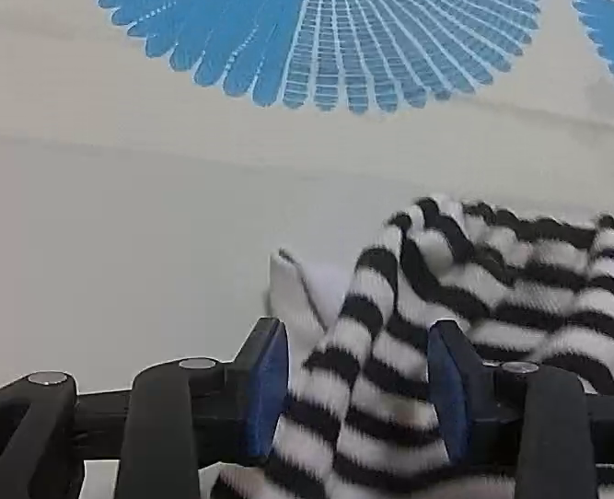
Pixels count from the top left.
real distance pixel 48,349 to the blue-and-cream cover near 289,16: 22 centimeters
lens-to-blue-and-cream cover near 289,16 distance: 36 centimeters
camera-nearest of pixel 48,349 and pixel 422,133: pixel 48,349
measured depth of pixel 468,113: 34 centimeters
nearer to lens (pixel 246,186 / pixel 259,20): pixel 246,186
distance pixel 468,113 to pixel 259,20: 12 centimeters
3D dist pixel 109,289 to pixel 246,186: 7 centimeters
